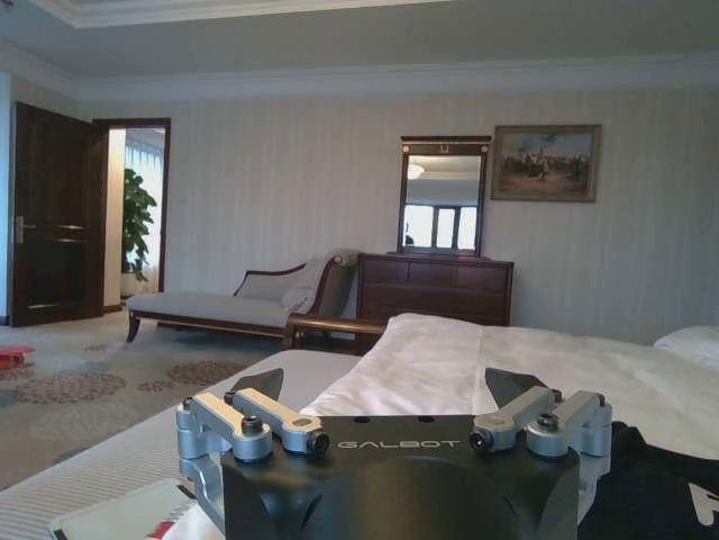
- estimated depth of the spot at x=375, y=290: 11 ft
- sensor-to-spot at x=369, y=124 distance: 13 ft
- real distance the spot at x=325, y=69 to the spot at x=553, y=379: 12 ft
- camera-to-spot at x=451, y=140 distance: 12 ft
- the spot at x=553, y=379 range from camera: 3 ft
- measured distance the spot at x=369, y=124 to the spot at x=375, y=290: 5 ft
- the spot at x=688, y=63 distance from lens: 11 ft
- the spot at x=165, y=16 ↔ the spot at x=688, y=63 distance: 13 ft
